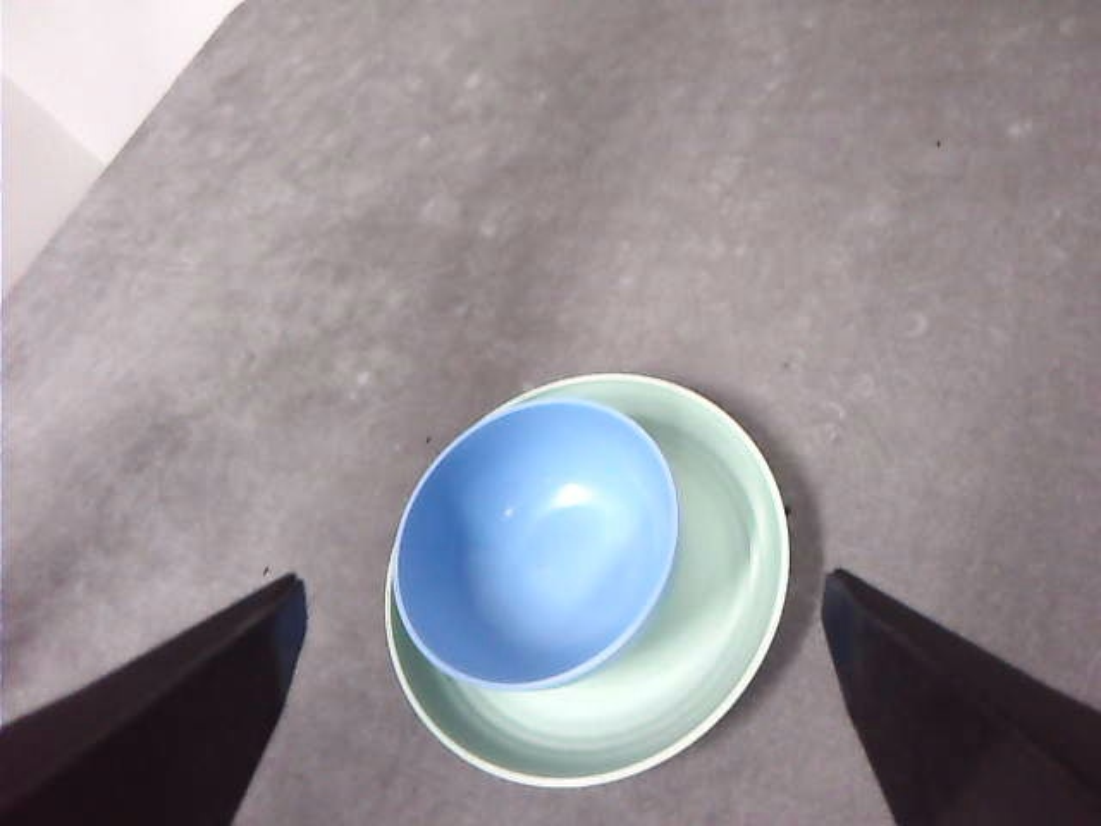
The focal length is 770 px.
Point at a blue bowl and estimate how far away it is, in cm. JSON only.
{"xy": [537, 542], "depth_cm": 39.9}
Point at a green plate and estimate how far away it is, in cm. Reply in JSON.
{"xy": [723, 637], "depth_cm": 34.3}
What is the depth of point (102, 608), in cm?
48.9
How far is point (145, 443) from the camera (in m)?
0.556
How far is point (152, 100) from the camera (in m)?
0.883
